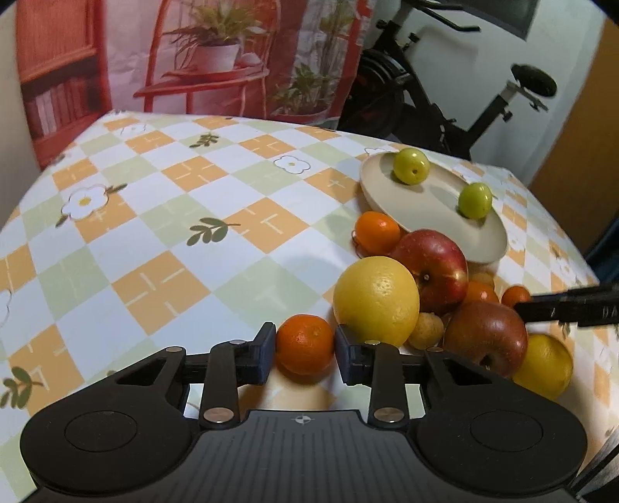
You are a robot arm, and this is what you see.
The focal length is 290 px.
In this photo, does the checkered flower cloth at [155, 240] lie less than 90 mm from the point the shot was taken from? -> no
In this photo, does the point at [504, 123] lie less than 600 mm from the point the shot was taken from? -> no
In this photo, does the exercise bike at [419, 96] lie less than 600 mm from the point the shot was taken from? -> no
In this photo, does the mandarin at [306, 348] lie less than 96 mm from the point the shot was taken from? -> no
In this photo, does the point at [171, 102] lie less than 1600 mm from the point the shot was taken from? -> yes
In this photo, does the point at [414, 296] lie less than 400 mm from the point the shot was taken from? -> yes
